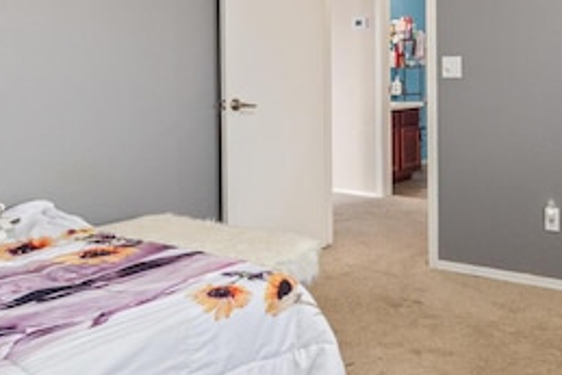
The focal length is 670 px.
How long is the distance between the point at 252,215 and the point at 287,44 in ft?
3.15

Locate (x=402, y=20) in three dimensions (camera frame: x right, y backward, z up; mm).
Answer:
(1245, -6644, 1715)

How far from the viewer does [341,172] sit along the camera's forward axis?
620 centimetres

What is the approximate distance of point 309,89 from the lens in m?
3.93

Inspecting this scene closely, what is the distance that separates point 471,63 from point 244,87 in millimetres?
1207

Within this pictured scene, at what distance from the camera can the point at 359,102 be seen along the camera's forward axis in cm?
596

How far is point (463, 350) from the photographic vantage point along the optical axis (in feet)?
8.74

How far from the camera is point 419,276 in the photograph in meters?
3.62

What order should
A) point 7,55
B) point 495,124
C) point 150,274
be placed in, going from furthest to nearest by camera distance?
point 495,124 → point 7,55 → point 150,274

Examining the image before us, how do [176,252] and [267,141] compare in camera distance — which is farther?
[267,141]

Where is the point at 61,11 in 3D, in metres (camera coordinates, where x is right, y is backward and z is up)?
(-0.88, -2.93, 0.74)

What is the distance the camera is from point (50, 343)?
1567 millimetres

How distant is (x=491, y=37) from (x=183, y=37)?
1.56 metres

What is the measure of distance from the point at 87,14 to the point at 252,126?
1.01m

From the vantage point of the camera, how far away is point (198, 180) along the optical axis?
3.59 m

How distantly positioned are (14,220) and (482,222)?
7.10 ft

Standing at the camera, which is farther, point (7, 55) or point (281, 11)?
point (281, 11)

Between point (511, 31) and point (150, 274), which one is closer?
point (150, 274)

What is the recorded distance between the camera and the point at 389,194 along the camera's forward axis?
19.5 feet

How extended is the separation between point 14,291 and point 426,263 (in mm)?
2442

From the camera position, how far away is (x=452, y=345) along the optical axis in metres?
2.71

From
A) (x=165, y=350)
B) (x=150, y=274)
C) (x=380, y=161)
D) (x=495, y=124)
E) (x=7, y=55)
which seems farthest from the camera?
(x=380, y=161)

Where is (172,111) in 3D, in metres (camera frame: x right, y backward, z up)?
(-0.50, -3.42, 0.38)
